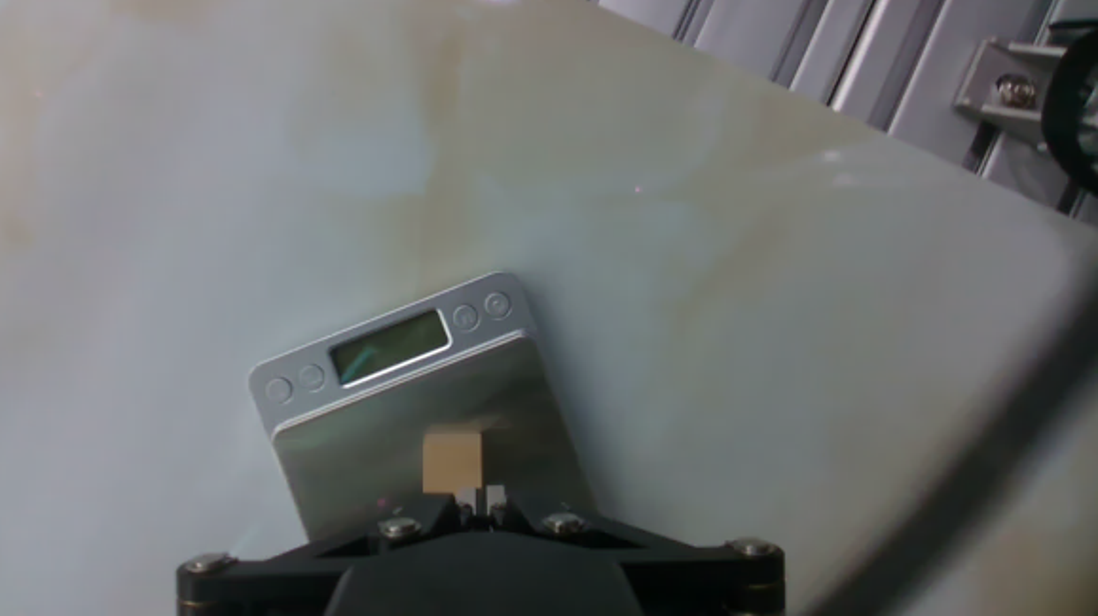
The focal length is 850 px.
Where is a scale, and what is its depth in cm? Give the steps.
Pixel: (435, 370)
Endpoints: (287, 475), (548, 388)
Size in pixels = √((548 − 287)² + (475 − 388)²) = 275 px
Actual size ≈ 9.7 cm
Depth = focal length × actual size / size in pixels = 850 × 9.7 / 275 = 30.0 cm
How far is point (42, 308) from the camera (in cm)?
31.5
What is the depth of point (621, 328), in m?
0.320
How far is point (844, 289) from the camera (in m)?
0.322
